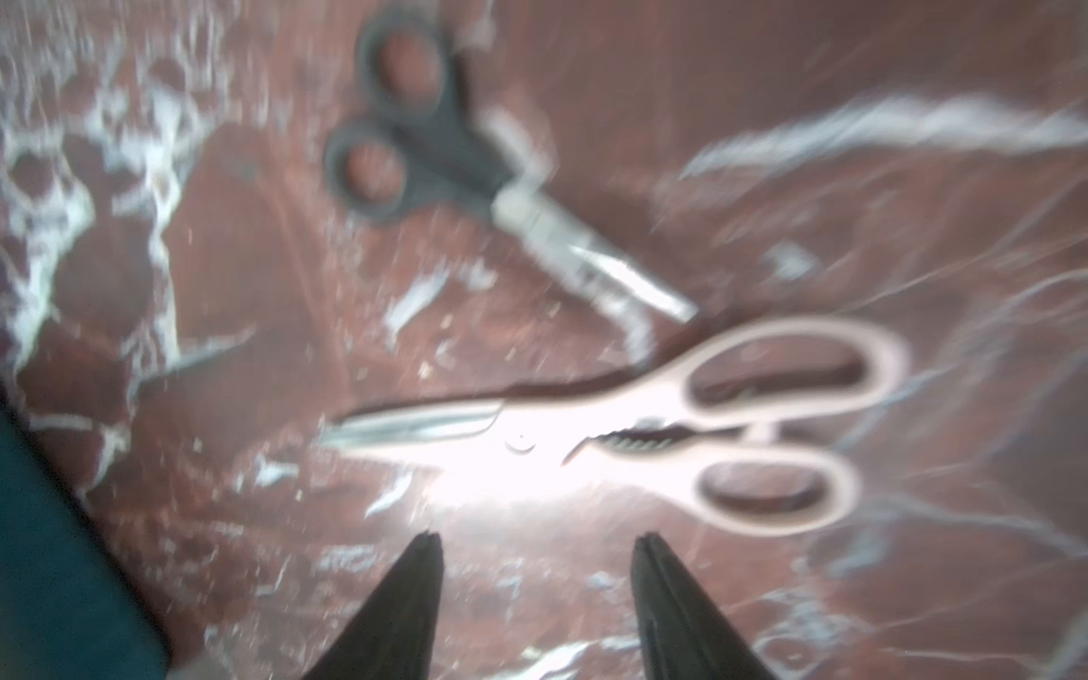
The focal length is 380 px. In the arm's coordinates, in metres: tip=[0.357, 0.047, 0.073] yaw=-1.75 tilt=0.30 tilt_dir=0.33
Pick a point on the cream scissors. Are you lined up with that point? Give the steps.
Cream scissors: at (493, 435)
Spot straight below the gripper: (557, 448)
Gap right in the picture ≈ -0.025 m
Gap up in the picture ≈ 0.004 m
Picture right, in the arm's axes = (cos(yaw), sin(yaw)) = (cos(-1.75), sin(-1.75)) = (-0.178, -0.984)
Picture up, in the arm's axes = (-sin(yaw), cos(yaw)) = (0.984, -0.178)
Move = gap right × picture right + gap up × picture up = -0.025 × (-0.178, -0.984) + 0.004 × (0.984, -0.178) = (0.008, 0.024) m
Goal = tip + move = (0.357, 0.047) + (0.008, 0.024) = (0.365, 0.071) m
Distance to move = √(0.008² + 0.024²) = 0.025 m
Lined up (within 0.02 m)? 0.025 ≥ 0.02, so no
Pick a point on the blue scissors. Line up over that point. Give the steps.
Blue scissors: at (455, 171)
Spot straight below the gripper: (557, 448)
Gap right in the picture ≈ -0.036 m
Gap up in the picture ≈ 0.093 m
Picture right, in the arm's axes = (cos(yaw), sin(yaw)) = (cos(-1.75), sin(-1.75)) = (-0.178, -0.984)
Picture up, in the arm's axes = (-sin(yaw), cos(yaw)) = (0.984, -0.178)
Move = gap right × picture right + gap up × picture up = -0.036 × (-0.178, -0.984) + 0.093 × (0.984, -0.178) = (0.098, 0.019) m
Goal = tip + move = (0.357, 0.047) + (0.098, 0.019) = (0.455, 0.066) m
Distance to move = √(0.098² + 0.019²) = 0.100 m
Already lined up (within 0.02 m)? 0.100 ≥ 0.02, so no
